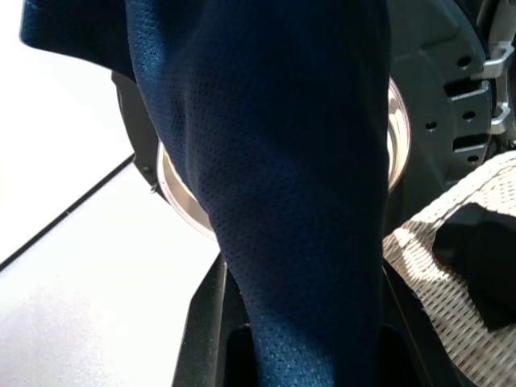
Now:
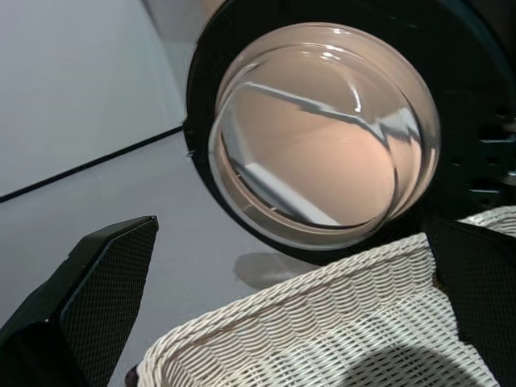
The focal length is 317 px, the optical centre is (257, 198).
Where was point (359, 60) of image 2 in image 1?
hidden
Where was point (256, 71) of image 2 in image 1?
hidden
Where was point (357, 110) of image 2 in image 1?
hidden
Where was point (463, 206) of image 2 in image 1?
[451, 169]
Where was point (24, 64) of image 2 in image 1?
out of view
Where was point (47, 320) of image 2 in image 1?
on the gripper
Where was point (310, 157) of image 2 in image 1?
hidden
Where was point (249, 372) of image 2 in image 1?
out of view
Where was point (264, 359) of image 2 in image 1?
out of view
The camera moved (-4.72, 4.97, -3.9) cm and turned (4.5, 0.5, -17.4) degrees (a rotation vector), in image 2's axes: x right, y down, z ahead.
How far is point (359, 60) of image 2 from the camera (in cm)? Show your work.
In image 1: hidden, so can't triangulate
Depth ≈ 32.5 cm
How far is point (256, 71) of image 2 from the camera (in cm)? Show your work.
In image 1: hidden, so can't triangulate
Depth ≈ 36.8 cm
